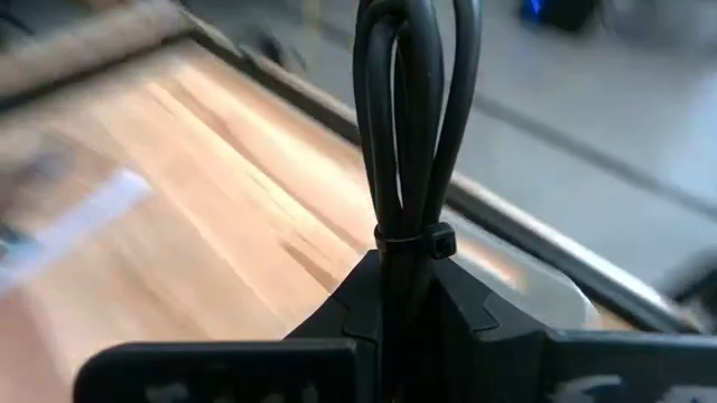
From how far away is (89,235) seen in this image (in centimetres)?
33.6

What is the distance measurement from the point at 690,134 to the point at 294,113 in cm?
195.6

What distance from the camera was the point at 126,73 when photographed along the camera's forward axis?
0.51 m

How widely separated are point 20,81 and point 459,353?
661 millimetres

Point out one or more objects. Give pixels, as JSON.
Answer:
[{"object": "small tie", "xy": [436, 242]}, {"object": "black coiled cable", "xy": [409, 112]}]

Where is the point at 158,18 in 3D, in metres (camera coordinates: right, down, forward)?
(-0.337, -0.298, 0.585)

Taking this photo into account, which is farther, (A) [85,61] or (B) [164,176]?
(A) [85,61]

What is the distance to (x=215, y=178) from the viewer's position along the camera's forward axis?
380 millimetres

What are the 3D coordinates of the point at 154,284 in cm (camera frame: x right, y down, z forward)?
(-17.9, 7.1, 30.4)

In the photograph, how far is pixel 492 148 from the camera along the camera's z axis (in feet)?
5.19

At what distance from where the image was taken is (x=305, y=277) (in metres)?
0.31

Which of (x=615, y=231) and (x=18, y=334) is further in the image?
(x=615, y=231)

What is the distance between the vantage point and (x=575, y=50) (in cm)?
207.9

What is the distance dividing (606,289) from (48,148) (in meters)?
0.58

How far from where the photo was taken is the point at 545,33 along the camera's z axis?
7.279ft

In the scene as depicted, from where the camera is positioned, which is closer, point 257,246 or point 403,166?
point 403,166

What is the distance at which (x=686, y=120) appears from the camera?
168.0 cm

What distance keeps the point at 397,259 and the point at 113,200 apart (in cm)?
38.2
